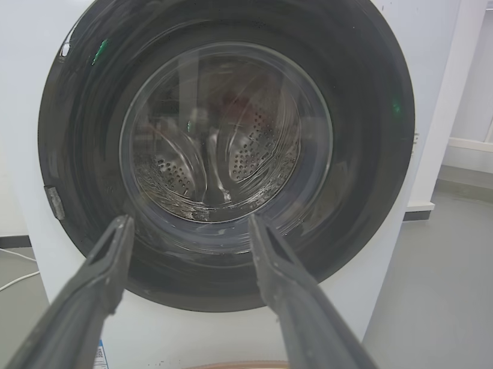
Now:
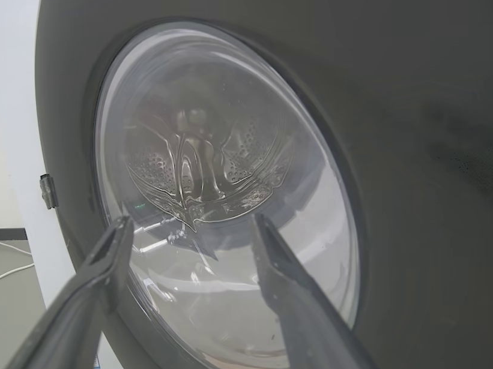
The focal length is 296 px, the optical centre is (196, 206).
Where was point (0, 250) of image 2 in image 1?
[6, 258]
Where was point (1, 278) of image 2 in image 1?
[9, 286]
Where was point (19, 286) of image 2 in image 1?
[25, 294]
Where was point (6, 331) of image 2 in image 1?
[15, 340]
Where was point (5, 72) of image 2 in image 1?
[3, 79]
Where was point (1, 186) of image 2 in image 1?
[5, 194]
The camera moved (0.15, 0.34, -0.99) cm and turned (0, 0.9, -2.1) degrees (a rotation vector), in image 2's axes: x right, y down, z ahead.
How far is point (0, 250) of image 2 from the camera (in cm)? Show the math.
Same point in image 1: (6, 258)
Lens distortion: small
Without the rotation = (6, 258) rotated by (0, -0.9, 2.1) degrees = (-2, 251)
Shift in x = -2 − 0 = -2 px, too small to triangulate
Depth by eye ≈ 107.8 cm
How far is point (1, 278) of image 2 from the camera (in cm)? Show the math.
Same point in image 1: (9, 286)
Lens distortion: small
Without the rotation = (9, 286) rotated by (0, -0.9, 2.1) degrees = (0, 280)
Shift in y = 280 − 278 = 2 px, too small to triangulate
Depth by eye ≈ 93.9 cm
